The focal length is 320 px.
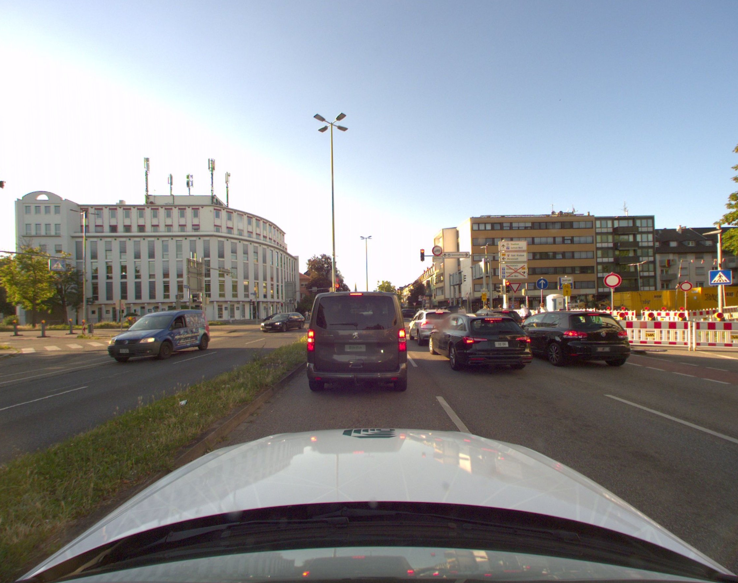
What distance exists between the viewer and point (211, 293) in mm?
57033

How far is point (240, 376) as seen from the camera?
647cm

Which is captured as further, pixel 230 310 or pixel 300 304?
pixel 300 304

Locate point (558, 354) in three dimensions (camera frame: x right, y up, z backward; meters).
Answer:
(4.98, -1.64, -8.39)

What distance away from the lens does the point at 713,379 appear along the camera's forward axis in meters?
6.72

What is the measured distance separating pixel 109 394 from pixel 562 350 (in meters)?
10.3

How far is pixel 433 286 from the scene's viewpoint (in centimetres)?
7627

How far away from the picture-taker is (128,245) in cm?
5615

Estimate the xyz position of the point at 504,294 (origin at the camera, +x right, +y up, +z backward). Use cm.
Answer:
(2510, -70, -5960)

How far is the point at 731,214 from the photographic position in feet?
56.5

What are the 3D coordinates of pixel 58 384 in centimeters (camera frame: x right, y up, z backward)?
(-753, -221, -748)

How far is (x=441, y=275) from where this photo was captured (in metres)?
73.0

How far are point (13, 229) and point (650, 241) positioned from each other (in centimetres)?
11449

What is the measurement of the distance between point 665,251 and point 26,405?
83989 mm

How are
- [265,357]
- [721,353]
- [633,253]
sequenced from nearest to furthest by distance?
[265,357] → [721,353] → [633,253]

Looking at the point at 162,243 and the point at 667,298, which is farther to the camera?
the point at 162,243

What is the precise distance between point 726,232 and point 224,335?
1254 inches

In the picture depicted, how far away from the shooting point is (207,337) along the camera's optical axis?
14.3 metres

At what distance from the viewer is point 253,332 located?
25426 millimetres

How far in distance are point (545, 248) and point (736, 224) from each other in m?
45.3

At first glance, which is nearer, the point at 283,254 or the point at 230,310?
the point at 230,310

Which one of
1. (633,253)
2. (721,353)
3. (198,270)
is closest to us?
(721,353)

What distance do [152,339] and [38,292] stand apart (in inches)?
1602
